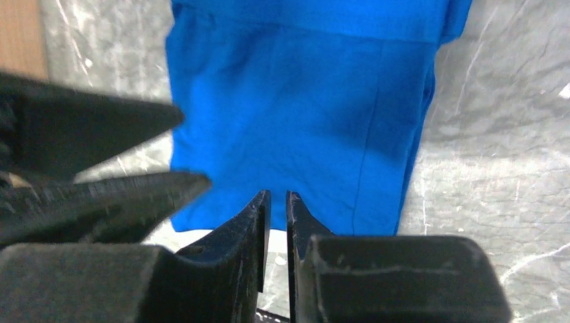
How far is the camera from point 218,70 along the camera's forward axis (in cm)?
19.5

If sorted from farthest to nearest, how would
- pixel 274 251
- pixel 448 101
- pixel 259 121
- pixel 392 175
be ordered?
pixel 274 251
pixel 259 121
pixel 392 175
pixel 448 101

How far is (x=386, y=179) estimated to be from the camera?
0.175m

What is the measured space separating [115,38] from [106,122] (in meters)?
0.145

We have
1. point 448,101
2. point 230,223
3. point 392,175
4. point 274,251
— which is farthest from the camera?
point 274,251

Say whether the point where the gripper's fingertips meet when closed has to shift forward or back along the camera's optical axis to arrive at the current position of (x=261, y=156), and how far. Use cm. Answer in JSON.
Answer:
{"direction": "forward", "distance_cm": 6.0}

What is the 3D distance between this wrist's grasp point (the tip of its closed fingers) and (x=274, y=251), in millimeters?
121

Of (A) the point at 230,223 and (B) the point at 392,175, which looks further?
(B) the point at 392,175

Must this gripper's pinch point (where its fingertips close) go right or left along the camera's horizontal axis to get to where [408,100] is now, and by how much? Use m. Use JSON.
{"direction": "right", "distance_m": 0.067}

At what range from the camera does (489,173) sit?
156 mm

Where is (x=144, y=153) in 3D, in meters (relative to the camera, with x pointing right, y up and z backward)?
(-0.138, 0.007, -0.275)

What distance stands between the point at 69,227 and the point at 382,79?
5.85 inches

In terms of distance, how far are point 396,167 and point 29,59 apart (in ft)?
1.097

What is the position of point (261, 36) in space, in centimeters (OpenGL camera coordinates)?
(-1.7, 7.4, -17.5)

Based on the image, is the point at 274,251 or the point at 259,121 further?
the point at 274,251

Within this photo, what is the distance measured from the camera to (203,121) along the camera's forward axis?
21.6cm

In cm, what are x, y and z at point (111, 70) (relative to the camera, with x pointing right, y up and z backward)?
(-15.4, 7.7, -24.9)

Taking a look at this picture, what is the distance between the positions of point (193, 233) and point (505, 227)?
24.4cm

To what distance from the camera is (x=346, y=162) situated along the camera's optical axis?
182 mm

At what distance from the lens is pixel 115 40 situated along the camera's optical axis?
0.232 m

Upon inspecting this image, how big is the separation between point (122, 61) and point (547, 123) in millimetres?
287

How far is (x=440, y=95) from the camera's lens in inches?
5.94

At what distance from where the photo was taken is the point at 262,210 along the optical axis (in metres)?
0.123

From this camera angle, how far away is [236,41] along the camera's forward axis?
183 millimetres

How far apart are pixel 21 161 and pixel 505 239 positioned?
24.5 centimetres

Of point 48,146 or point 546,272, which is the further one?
point 546,272

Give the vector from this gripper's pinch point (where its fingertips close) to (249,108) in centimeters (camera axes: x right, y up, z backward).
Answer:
(-2.2, 5.3, -4.8)
